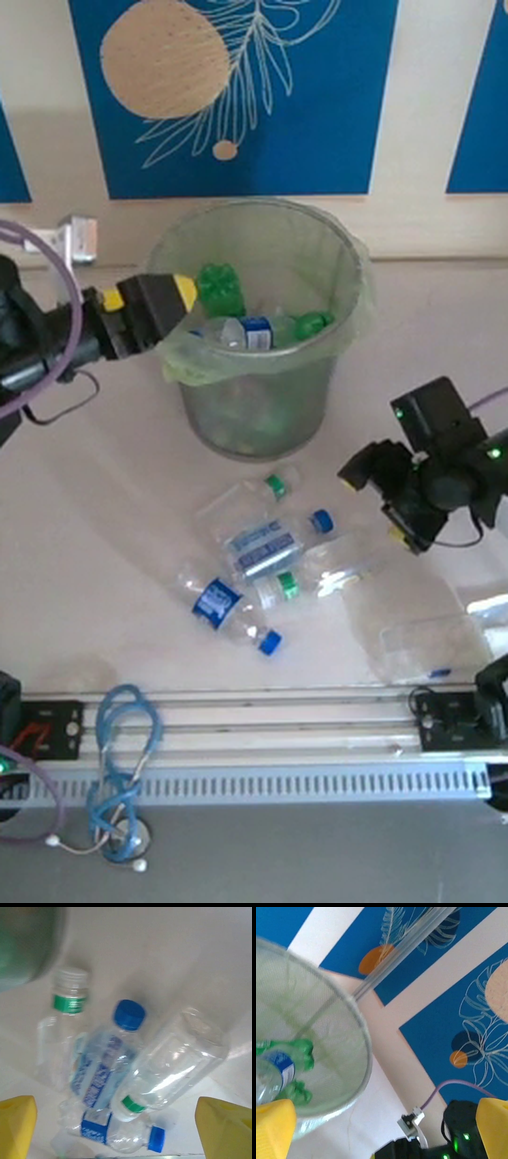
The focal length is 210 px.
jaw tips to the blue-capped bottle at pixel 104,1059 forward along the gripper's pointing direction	12 centimetres
